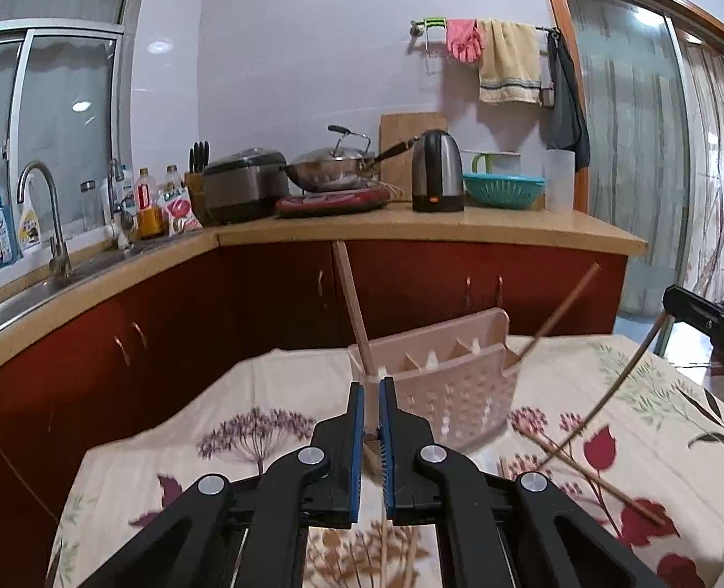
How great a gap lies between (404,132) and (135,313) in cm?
107.0

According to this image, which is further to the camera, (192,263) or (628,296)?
(628,296)

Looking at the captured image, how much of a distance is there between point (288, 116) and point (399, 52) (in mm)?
548

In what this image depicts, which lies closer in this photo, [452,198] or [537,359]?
[537,359]

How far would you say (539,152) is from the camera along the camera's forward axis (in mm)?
1017

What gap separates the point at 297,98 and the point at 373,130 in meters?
0.379

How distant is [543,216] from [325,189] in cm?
64.8

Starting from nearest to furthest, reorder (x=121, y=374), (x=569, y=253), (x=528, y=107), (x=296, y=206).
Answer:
(x=121, y=374)
(x=569, y=253)
(x=296, y=206)
(x=528, y=107)

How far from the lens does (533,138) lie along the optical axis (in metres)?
1.003

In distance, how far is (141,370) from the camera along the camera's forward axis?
60.0cm

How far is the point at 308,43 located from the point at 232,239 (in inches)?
38.72

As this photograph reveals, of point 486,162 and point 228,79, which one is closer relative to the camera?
point 486,162

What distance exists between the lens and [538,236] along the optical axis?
2.034 ft

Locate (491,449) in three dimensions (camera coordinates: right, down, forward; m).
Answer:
(0.154, 0.185, 0.331)

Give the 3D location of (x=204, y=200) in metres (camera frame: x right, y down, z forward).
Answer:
(-0.582, -0.349, 1.057)

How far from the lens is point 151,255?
658 millimetres

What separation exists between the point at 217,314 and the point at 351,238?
1.515 feet

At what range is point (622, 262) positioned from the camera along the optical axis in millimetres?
582

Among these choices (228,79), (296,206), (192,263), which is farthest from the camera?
(228,79)

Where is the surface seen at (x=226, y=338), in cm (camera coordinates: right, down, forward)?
(-41.4, 13.1, 92.0)

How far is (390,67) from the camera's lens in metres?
1.053

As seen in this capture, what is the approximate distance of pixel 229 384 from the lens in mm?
528

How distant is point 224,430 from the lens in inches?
15.86
